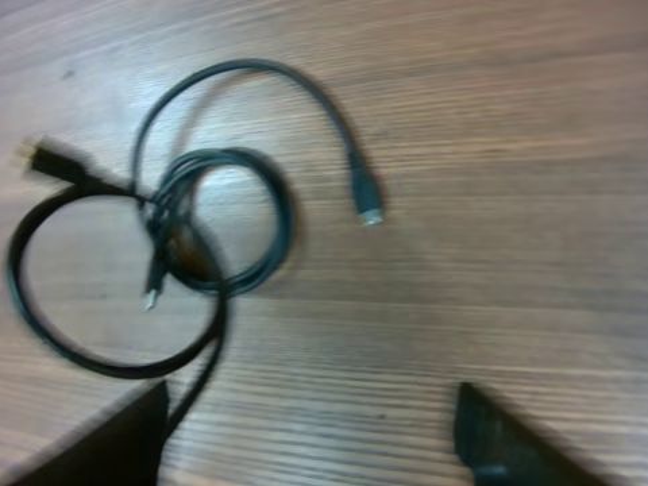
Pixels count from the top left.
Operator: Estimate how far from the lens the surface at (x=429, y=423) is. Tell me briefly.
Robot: The distance from the camera to the surface at (x=429, y=423) is 27.3 centimeters.
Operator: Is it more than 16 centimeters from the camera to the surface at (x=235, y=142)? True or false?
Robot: true
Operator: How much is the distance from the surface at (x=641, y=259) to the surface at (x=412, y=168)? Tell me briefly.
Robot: Measured point to point, the surface at (x=641, y=259) and the surface at (x=412, y=168) are 12.9 centimeters apart.
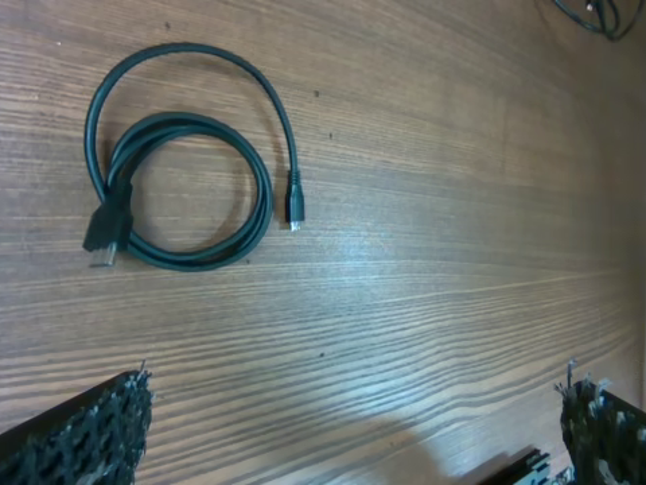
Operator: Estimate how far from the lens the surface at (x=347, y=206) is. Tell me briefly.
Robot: The distance from the camera to the surface at (x=347, y=206) is 36.5 centimeters.
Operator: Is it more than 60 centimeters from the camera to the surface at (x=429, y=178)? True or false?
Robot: false
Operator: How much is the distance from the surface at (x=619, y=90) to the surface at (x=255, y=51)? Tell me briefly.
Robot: Measured point to point, the surface at (x=619, y=90) and the surface at (x=255, y=51) are 63.9 centimeters apart.
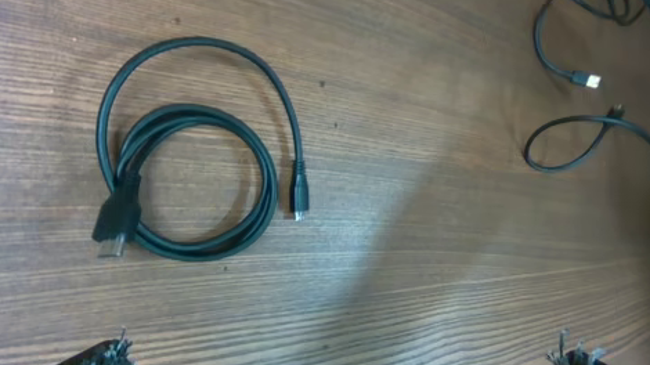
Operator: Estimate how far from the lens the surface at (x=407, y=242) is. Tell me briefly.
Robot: The distance from the camera to the surface at (x=407, y=242) is 40.4 centimeters.
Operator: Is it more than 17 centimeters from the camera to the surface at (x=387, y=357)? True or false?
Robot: true
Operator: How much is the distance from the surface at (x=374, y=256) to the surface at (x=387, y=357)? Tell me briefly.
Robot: Measured point to point, the surface at (x=374, y=256) and the surface at (x=387, y=357) are 9.2 centimeters apart.
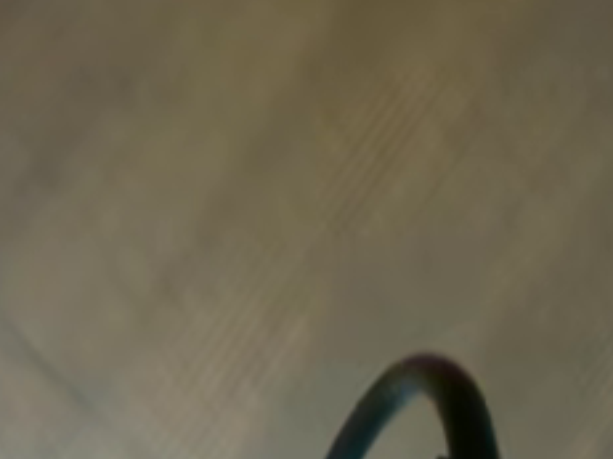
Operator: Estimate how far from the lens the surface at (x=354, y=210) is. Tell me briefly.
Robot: The distance from the camera to the surface at (x=354, y=210) is 26.2 centimeters.
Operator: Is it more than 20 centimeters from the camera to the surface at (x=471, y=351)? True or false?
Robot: true
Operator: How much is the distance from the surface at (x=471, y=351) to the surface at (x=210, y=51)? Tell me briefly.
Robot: Measured point to point, the surface at (x=471, y=351) and the surface at (x=210, y=51) are 12.4 centimeters apart.
